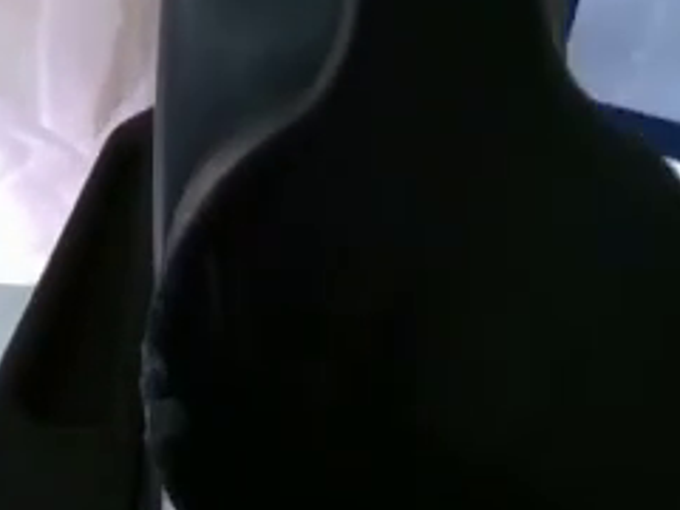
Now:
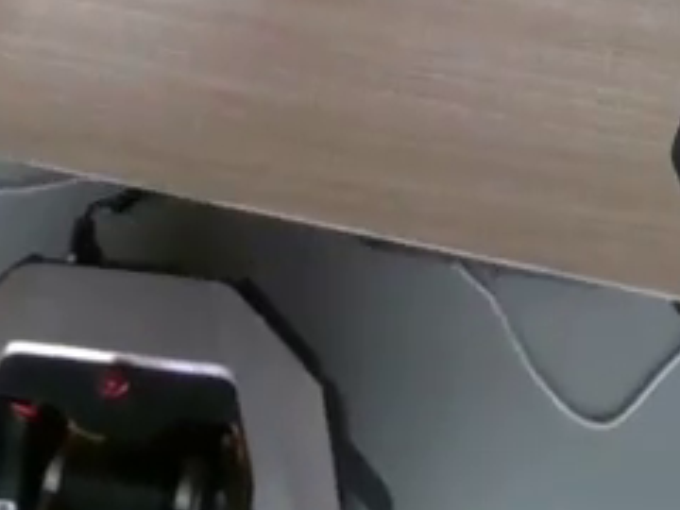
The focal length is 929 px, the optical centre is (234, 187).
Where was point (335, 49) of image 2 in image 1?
out of view
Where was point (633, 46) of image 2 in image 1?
out of view
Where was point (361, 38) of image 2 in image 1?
out of view
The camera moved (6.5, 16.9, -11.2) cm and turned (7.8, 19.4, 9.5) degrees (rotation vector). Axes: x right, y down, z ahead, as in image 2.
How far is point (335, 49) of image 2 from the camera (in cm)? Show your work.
Match in image 1: out of view, so can't triangulate
Depth by eye ~ 45.0 cm
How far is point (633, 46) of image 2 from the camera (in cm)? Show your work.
Match in image 1: out of view, so can't triangulate
Depth by eye ~ 42.7 cm
